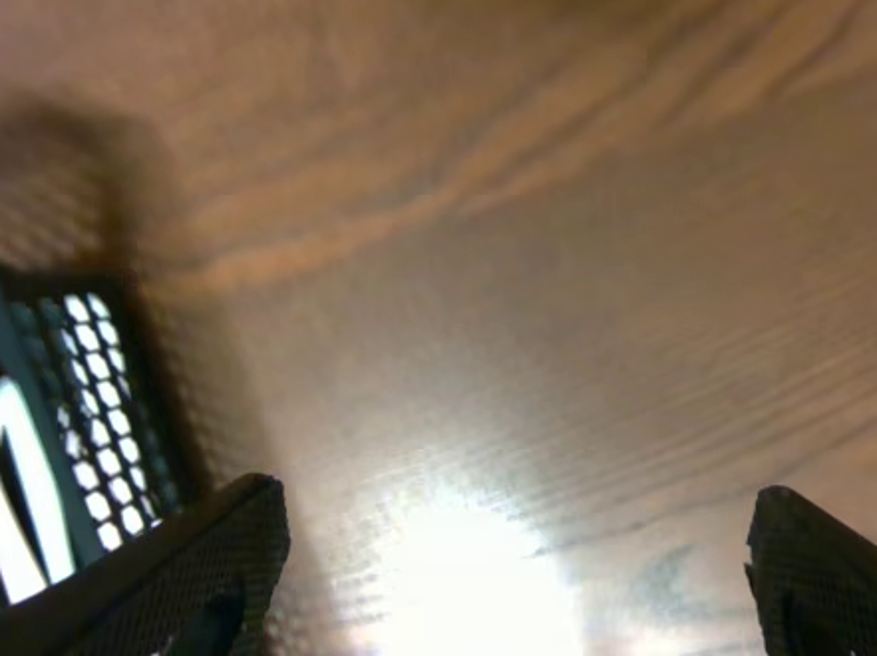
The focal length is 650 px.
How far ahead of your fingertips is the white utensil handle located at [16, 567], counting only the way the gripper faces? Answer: The white utensil handle located at [16, 567]: 14.3 cm.
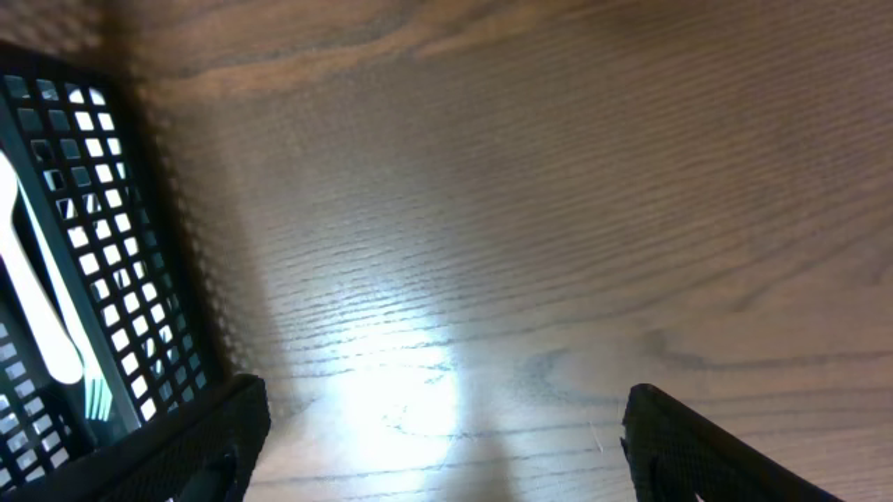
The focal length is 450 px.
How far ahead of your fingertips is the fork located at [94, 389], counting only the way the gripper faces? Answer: The fork located at [94, 389]: 14.2 cm.
